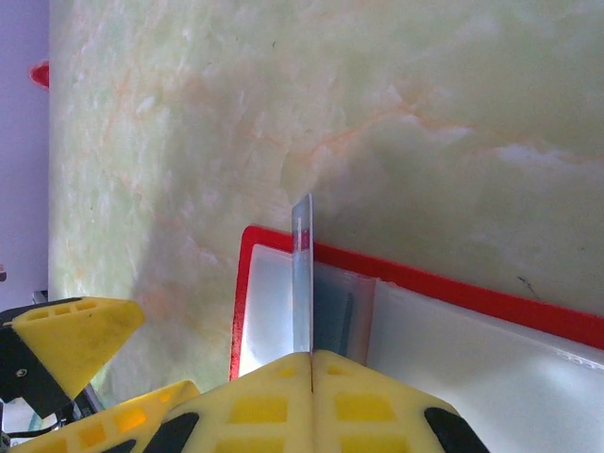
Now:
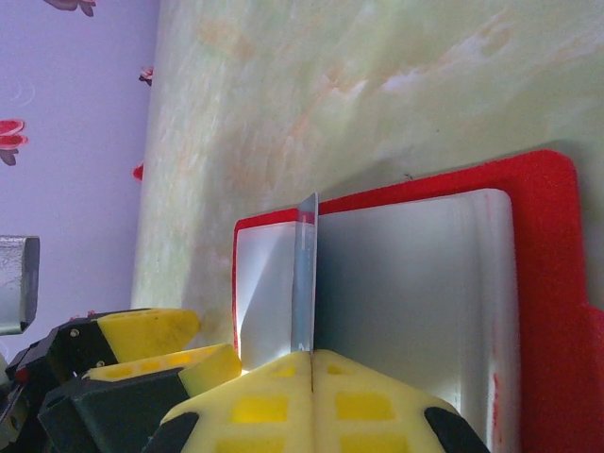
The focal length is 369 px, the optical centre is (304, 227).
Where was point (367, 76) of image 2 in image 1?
[472, 125]
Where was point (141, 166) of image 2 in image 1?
[44, 67]
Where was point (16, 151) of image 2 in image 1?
out of view
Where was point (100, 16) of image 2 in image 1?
out of view
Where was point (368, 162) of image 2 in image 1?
[461, 238]
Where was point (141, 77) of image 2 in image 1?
out of view
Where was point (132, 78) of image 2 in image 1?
out of view
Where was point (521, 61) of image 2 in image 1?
out of view
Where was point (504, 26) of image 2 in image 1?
out of view
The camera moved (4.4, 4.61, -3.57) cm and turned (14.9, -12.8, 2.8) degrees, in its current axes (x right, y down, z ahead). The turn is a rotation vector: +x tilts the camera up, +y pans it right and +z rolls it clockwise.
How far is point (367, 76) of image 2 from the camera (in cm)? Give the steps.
Match in image 1: (472, 125)
Lens distortion: small
Corrected for the turn = (472, 125) rotated by (-14.9, 12.8, -2.8) degrees = (571, 206)
Shift in x = 571 - 367 = 204 px
Pixels from centre = 571 - 304 = 267 px
Depth = (focal length · move right - pixels from centre · move ahead) / shift = (369 · 4.4 - 267 · (-3.57)) / 204 = (1623.6 - (-953.19)) / 204 = 2576.79 / 204 = 12.6 cm
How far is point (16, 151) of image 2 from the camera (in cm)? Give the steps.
Match in image 1: out of view, so can't triangulate
Depth by eye ≈ 56.1 cm
